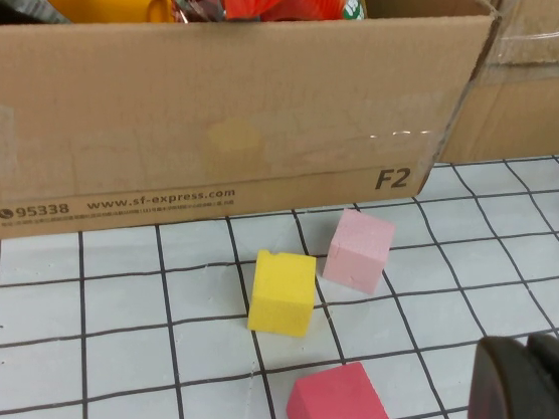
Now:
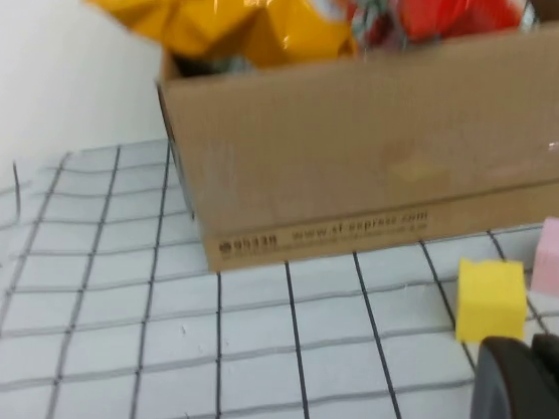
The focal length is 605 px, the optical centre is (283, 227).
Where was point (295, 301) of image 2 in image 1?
[85, 278]
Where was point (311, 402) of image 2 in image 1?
[91, 398]
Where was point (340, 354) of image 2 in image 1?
[128, 342]
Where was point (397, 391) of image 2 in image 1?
[183, 385]
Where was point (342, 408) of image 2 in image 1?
[124, 404]
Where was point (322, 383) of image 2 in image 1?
[106, 376]
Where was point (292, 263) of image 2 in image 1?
[86, 233]
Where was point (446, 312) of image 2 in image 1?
[242, 297]
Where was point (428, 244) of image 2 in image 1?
[234, 220]
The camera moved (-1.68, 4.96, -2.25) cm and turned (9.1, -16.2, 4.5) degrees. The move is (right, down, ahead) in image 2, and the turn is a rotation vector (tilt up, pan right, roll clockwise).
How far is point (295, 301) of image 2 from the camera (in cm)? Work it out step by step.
Same point in image 1: (85, 278)
Lens distortion: small
Corrected for the turn = (85, 278) rotated by (-9.1, 16.2, -4.5) degrees = (268, 381)
Disparity in y = 381 - 301 = 80 px
Pixels from centre = 381 - 227 = 154 px
Depth = (focal length × move down - pixels from centre × move ahead) / disparity = (605 × 4.96 - 154 × (-2.25)) / 80 = (3000.8 - (-346.5)) / 80 = 3347.3 / 80 = 41.8 cm
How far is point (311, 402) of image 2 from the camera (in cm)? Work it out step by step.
Same point in image 1: (91, 398)
Lens distortion: small
Corrected for the turn = (91, 398) rotated by (-9.1, 16.2, -4.5) degrees = (280, 506)
Disparity in y = 506 - 402 = 104 px
Pixels from centre = 506 - 227 = 279 px
Depth = (focal length × move down - pixels from centre × move ahead) / disparity = (605 × 4.96 - 279 × (-2.25)) / 104 = (3000.8 - (-627.75)) / 104 = 3628.55 / 104 = 34.9 cm
